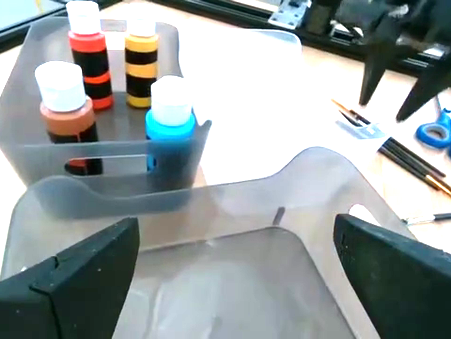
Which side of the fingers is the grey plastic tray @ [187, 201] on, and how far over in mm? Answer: 24 millimetres to the left
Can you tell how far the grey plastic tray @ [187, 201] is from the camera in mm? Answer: 216 millimetres
